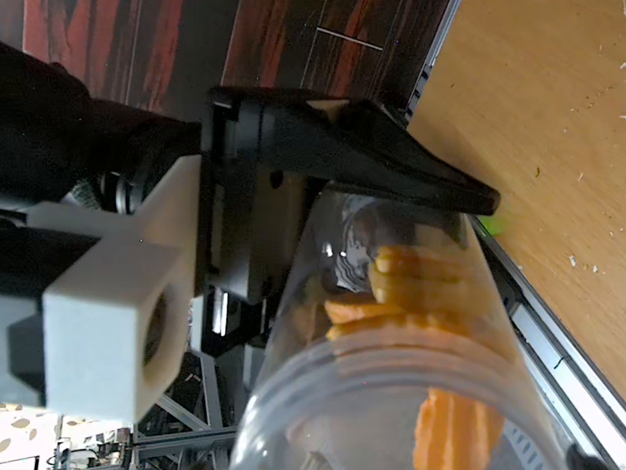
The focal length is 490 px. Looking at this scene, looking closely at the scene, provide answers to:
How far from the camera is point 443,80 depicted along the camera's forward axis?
2.124ft

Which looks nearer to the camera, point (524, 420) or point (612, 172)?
point (524, 420)

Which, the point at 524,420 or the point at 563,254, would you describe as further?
the point at 563,254

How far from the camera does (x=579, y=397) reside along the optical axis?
0.430 meters

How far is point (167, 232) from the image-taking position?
14.9 centimetres

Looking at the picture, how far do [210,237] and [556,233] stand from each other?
401 millimetres

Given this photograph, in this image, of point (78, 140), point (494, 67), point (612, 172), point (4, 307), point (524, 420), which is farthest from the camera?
point (494, 67)

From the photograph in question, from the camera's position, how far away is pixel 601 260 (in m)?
0.419

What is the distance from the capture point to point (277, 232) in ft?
0.593

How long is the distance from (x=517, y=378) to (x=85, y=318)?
8.4 centimetres

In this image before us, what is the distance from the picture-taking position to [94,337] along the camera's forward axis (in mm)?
107

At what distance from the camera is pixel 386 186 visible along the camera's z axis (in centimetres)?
16.0

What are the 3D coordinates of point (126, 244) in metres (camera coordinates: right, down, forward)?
(-0.044, 0.002, 0.127)

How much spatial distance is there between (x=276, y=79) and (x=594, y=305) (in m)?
0.507

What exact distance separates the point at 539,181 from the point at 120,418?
0.480 metres

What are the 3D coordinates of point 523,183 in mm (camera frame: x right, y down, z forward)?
(233, -53, 508)

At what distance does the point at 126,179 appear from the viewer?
203mm

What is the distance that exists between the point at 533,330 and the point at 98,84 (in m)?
0.598

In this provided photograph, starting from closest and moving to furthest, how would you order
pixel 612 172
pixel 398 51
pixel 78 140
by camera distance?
1. pixel 78 140
2. pixel 612 172
3. pixel 398 51

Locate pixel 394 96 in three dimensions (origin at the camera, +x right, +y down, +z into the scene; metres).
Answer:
(0.139, -0.212, 0.782)

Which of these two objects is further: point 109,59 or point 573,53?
point 109,59

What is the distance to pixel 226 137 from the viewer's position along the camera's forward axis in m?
0.174
